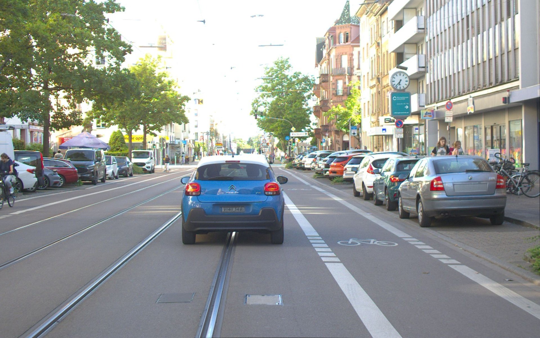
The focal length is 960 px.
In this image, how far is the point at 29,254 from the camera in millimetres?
14928

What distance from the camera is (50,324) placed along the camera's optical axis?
8815mm

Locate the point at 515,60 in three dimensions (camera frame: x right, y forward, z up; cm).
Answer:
(1191, 4640, 503)

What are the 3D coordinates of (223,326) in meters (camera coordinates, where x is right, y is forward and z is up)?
(-0.40, 8.53, -1.41)

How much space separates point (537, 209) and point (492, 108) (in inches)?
1055

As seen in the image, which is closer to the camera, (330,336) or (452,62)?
(330,336)

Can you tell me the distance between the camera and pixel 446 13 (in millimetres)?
63940

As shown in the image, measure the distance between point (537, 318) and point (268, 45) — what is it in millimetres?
53621

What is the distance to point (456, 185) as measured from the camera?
62.3 feet

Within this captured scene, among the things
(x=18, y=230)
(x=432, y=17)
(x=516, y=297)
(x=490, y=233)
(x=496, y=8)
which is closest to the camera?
(x=516, y=297)

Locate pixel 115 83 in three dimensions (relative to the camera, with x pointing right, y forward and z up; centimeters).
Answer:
(-754, 4766, 402)

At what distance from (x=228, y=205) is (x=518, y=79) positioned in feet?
112

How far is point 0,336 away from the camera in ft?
26.8

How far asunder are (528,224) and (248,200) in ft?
23.4

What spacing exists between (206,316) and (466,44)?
5079 centimetres

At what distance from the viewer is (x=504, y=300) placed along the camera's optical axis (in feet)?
34.3

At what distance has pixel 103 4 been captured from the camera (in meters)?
50.2

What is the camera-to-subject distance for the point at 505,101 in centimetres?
4592

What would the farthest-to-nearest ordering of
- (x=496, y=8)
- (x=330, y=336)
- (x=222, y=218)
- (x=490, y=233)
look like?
(x=496, y=8)
(x=490, y=233)
(x=222, y=218)
(x=330, y=336)

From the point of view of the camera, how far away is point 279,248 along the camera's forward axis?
1562cm

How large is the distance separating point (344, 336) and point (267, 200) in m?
7.16

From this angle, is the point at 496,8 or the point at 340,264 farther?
the point at 496,8

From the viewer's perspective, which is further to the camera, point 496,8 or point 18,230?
point 496,8
